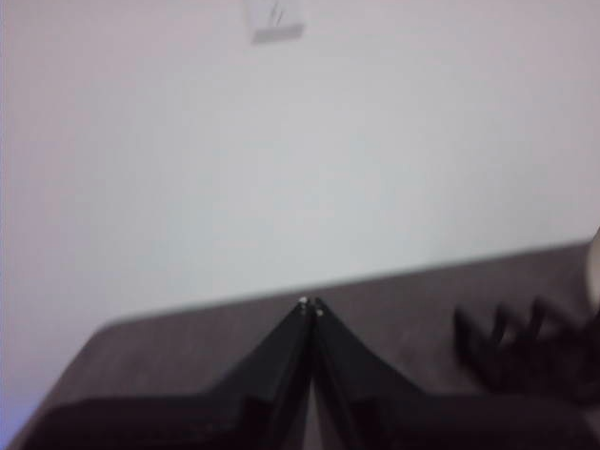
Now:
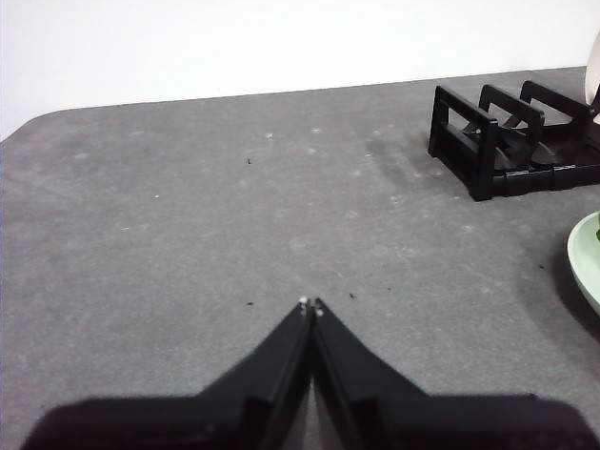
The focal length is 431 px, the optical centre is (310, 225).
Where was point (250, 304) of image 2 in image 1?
out of view
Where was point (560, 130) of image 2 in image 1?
[574, 335]
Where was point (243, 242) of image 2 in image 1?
out of view
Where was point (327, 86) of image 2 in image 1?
[354, 276]
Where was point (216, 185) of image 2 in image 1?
hidden
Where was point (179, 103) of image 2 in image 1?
[224, 304]
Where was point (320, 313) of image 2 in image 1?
on the gripper
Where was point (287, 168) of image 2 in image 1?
hidden
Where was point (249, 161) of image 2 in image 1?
hidden
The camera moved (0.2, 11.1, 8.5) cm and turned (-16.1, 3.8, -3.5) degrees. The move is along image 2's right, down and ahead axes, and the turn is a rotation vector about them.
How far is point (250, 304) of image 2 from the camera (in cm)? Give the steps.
In image 1: out of view, so can't triangulate
Depth ~ 30.9 cm
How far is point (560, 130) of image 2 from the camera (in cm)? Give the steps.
In image 1: (574, 335)
Lens distortion: small
With the camera's turn undone = (574, 335) rotated by (16.1, -3.8, 3.5) degrees = (525, 224)
Shift in y = 224 - 130 = 94 px
Pixels from centre = 224 - 225 = -1 px
Depth = (focal length * move down - pixels from centre * move ahead) / shift = (431 * 11.1 - (-1) * 8.5) / 94 = (4784.1 - (-8.5)) / 94 = 4792.6 / 94 = 51.0 cm
